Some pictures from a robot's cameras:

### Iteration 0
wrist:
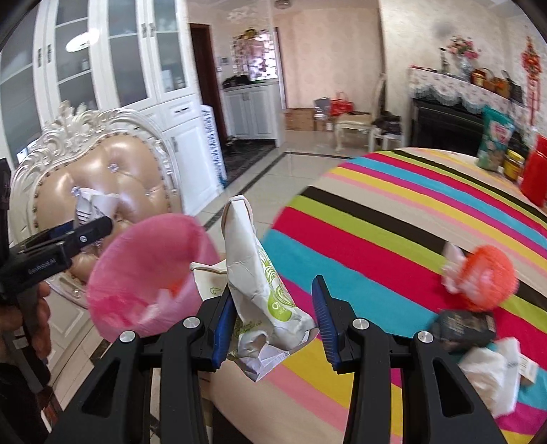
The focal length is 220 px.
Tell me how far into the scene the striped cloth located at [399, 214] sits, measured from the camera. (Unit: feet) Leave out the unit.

1.2


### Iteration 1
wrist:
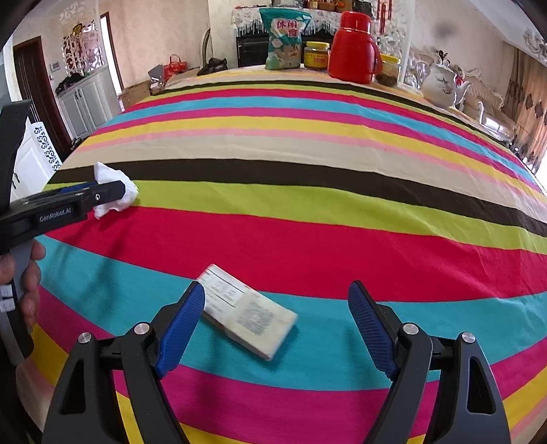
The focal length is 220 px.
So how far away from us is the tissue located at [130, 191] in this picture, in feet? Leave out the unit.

0.6

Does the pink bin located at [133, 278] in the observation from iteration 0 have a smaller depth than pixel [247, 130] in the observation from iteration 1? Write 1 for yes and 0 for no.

0

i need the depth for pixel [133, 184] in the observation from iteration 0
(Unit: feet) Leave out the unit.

1.6

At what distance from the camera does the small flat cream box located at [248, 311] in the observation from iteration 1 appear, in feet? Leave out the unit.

0.4

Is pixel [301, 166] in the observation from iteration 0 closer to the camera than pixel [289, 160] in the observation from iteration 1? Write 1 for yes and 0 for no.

0

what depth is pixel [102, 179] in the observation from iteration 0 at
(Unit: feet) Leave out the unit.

1.3

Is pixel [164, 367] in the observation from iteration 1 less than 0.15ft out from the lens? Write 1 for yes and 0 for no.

0

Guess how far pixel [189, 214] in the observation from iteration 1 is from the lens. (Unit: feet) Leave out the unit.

0.6

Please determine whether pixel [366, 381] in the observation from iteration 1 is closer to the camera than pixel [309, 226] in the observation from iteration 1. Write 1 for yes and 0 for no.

1

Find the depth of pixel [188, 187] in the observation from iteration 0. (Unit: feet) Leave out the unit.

5.6

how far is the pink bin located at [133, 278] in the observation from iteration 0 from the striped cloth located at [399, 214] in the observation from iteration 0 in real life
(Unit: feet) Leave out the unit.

1.8

